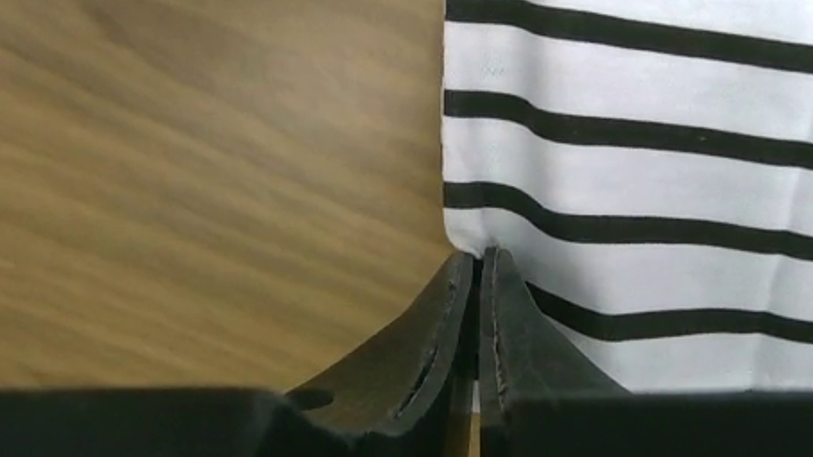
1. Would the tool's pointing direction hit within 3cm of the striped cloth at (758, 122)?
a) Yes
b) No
b
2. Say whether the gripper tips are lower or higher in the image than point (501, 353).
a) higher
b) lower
a
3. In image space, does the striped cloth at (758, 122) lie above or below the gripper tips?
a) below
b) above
b
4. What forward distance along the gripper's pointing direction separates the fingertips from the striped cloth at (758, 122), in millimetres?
17mm
